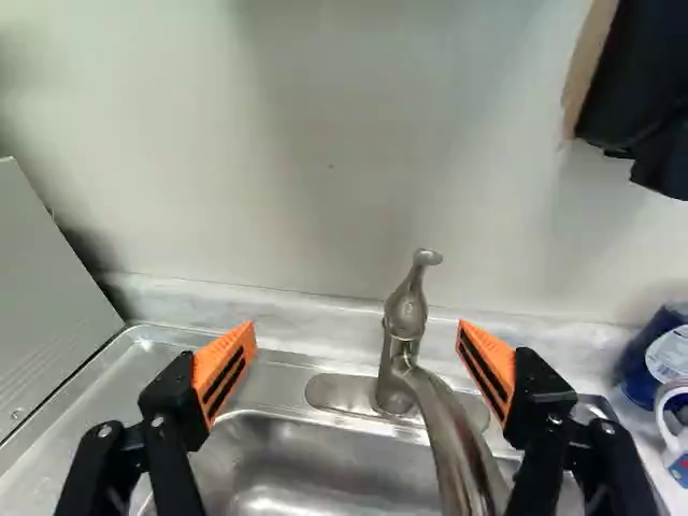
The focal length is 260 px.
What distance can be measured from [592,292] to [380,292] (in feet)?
0.946

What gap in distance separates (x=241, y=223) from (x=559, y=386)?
38.0 centimetres

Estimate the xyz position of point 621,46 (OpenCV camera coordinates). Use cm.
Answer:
(21.1, -17.4, 18.9)

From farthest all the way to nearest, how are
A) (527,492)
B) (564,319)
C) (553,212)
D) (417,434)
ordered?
(564,319)
(417,434)
(553,212)
(527,492)

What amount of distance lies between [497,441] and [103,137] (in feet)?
2.134

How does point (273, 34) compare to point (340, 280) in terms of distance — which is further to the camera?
point (340, 280)

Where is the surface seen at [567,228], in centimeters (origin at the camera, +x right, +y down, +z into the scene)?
(25.1, -4.7, 30.0)

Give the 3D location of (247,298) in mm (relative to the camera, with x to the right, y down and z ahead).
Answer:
(-178, 50, 430)

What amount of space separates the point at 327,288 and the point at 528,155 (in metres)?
0.309

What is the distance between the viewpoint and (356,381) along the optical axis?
0.394 metres

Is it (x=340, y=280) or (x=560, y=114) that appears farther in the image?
(x=340, y=280)

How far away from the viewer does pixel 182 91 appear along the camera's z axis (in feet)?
0.929

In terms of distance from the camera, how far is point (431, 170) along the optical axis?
0.949ft

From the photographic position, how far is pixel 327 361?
0.428m

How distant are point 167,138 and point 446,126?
1.089 ft

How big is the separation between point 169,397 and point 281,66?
0.975 ft

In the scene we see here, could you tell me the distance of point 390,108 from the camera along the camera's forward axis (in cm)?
26.1

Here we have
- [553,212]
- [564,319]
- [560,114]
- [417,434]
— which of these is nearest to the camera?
[560,114]

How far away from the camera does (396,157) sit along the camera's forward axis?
11.32 inches

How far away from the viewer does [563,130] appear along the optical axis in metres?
0.247

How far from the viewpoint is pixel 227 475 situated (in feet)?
1.270

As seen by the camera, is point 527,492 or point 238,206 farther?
point 238,206

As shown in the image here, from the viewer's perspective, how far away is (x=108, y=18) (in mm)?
250
